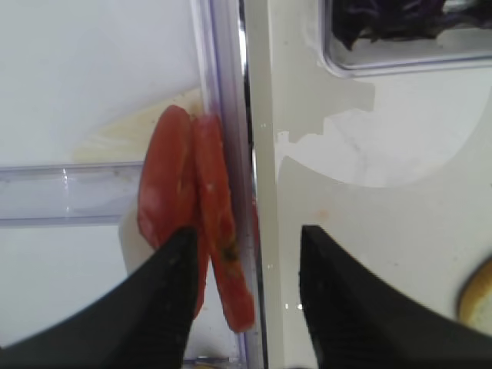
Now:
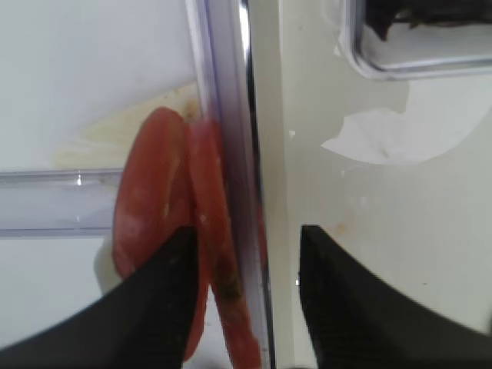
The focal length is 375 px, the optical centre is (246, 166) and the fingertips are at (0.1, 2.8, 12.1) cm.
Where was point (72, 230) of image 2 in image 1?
[88, 218]
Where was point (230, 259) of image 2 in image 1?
[230, 222]
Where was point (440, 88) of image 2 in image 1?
[399, 90]
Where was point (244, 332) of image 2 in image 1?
[241, 288]
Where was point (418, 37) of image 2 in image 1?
[377, 48]
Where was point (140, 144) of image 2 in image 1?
[158, 133]
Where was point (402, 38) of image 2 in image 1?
[365, 49]
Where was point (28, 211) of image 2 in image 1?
[47, 201]
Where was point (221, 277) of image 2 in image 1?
[222, 237]
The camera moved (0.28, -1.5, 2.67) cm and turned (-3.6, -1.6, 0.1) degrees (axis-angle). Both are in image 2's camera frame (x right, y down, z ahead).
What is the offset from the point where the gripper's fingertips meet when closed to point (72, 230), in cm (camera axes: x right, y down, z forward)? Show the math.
Same point in image 1: (88, 218)
Lens distortion: small
With the camera's turn undone = (88, 218) rotated by (3.6, 1.6, -0.1) degrees = (101, 194)
Shift in y = 194 - 230 = -36 px
Pixels from centre = 194 - 166 = 28 px
Depth = (focal length * move down - pixels from centre * move ahead) / shift = (375 * (-1.5) - 28 * 2.67) / (-36) = (-562.5 - 74.76) / (-36) = -637.26 / (-36) = 17.7 cm
Right of the camera = (x - centre x) * depth / focal length = (72 - 246) * 17.7 / 375 = -8.2 cm
Down from the camera = (y - centre y) * depth / focal length = (230 - 166) * 17.7 / 375 = 3.0 cm
From the fingertips = (right, down, depth) - fingertips = (-8.2, 3.0, 17.7) - (0.1, 2.8, 12.1) = (-8.3, 0.2, 5.6) cm
Between the fingers? no
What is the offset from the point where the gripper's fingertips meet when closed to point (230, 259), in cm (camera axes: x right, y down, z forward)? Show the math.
Same point in image 1: (230, 222)
Lens distortion: small
With the camera's turn undone = (230, 222) rotated by (3.6, 1.6, -0.1) degrees = (241, 198)
Shift in y = 198 - 259 = -61 px
Pixels from centre = 198 - 166 = 32 px
Depth = (focal length * move down - pixels from centre * move ahead) / shift = (375 * (-1.5) - 32 * 2.67) / (-61) = (-562.5 - 85.44) / (-61) = -647.94 / (-61) = 10.6 cm
Right of the camera = (x - centre x) * depth / focal length = (230 - 246) * 10.6 / 375 = -0.5 cm
Down from the camera = (y - centre y) * depth / focal length = (259 - 166) * 10.6 / 375 = 2.6 cm
From the fingertips = (right, down, depth) - fingertips = (-0.5, 2.6, 10.6) - (0.1, 2.8, 12.1) = (-0.6, -0.2, -1.5) cm
Between the fingers? yes
